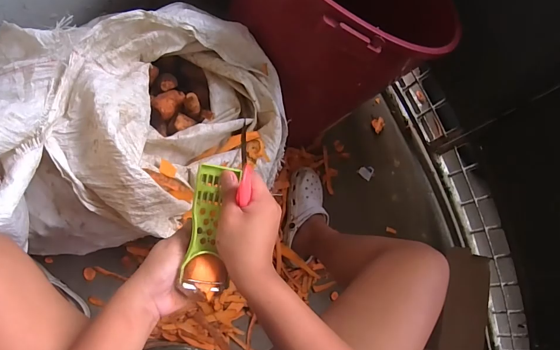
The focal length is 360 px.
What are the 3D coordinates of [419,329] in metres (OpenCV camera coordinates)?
(0.190, 0.188, 0.419)

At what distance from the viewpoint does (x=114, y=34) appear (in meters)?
0.540

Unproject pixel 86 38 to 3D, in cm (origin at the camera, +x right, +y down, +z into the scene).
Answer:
(-29.3, -23.6, 49.7)

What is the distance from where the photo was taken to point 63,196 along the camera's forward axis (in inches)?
21.04

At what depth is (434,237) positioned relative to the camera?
1122 mm

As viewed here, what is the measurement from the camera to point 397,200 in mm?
1081

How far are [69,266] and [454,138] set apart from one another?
1.117m

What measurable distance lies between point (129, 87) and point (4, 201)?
246 mm

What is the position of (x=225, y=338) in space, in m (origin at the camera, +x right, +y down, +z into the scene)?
(-0.117, 0.367, 0.755)

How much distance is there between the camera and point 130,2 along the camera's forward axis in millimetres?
840

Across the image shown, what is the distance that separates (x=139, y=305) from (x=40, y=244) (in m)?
0.418

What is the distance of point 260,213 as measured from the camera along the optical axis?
0.339 meters

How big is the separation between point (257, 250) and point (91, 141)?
1.051 feet

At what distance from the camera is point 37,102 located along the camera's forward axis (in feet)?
1.471

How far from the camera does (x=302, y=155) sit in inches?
38.18

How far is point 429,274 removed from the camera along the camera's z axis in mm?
450
